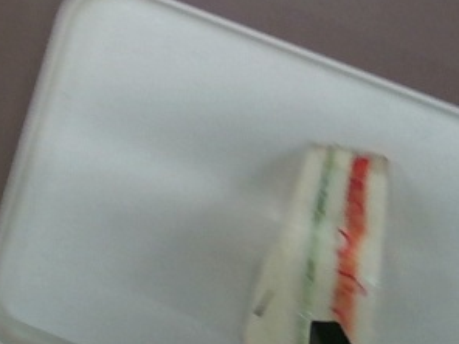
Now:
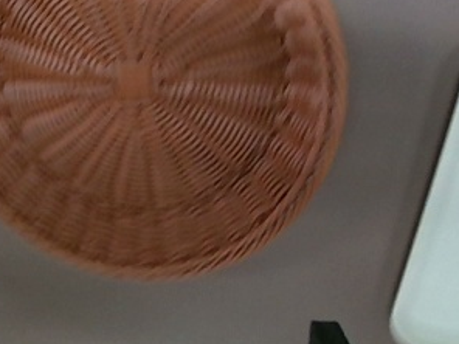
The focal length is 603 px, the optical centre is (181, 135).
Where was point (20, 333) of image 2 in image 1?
out of view
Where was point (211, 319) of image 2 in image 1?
out of view
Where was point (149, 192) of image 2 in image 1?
out of view
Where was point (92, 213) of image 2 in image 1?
out of view
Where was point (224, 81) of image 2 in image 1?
out of view
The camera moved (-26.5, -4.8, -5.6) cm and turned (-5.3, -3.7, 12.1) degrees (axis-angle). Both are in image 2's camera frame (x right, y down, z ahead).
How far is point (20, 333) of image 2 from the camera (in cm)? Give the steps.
In image 1: out of view, so can't triangulate
Depth ≈ 56.6 cm
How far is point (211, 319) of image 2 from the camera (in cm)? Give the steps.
In image 1: out of view, so can't triangulate
Depth ≈ 52.8 cm
